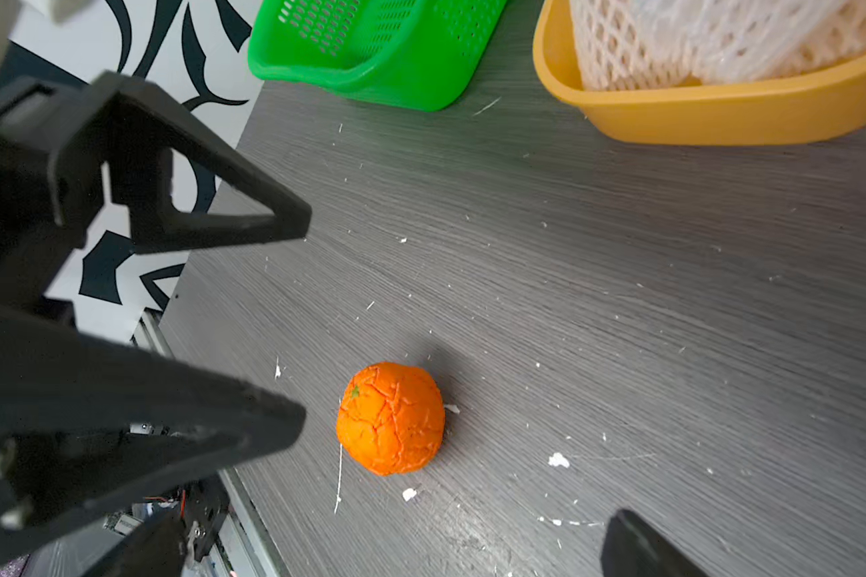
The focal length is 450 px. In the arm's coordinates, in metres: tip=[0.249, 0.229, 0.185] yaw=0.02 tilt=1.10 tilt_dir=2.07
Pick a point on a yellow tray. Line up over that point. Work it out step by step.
Yellow tray: pixel (825, 103)
Where the gripper would land: (644, 522)
Gap right in the picture: about 0.107 m
Gap up in the picture: about 0.137 m
Picture right, in the arm's axes = (cos(yaw), sin(yaw)) = (cos(0.02), sin(0.02)) = (1.000, 0.020)
Picture up, in the arm's axes = (-sin(yaw), cos(yaw)) = (-0.020, 1.000)
Move = gap right * picture right + gap up * picture up = 0.107 * (1.000, 0.020) + 0.137 * (-0.020, 1.000) = (0.104, 0.139) m
New position = tip + move = (0.249, 0.229) + (0.104, 0.139) = (0.353, 0.368) m
Length of the move = sqrt(0.104^2 + 0.139^2) = 0.174 m
Already lined up (within 0.02 m)? 0.174 >= 0.02, so no
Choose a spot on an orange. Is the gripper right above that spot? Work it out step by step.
Orange: pixel (393, 409)
Where the gripper would land: (644, 522)
Gap right in the picture: about -0.107 m
Gap up in the picture: about 0.052 m
Picture right, in the arm's axes = (cos(yaw), sin(yaw)) = (cos(0.02), sin(0.02)) = (1.000, 0.020)
Picture up, in the arm's axes = (-sin(yaw), cos(yaw)) = (-0.020, 1.000)
Move = gap right * picture right + gap up * picture up = -0.107 * (1.000, 0.020) + 0.052 * (-0.020, 1.000) = (-0.108, 0.050) m
New position = tip + move = (0.249, 0.229) + (-0.108, 0.050) = (0.141, 0.279) m
Length of the move = sqrt((-0.108)^2 + 0.050^2) = 0.119 m
Lined up (within 0.02 m)? 0.119 >= 0.02, so no
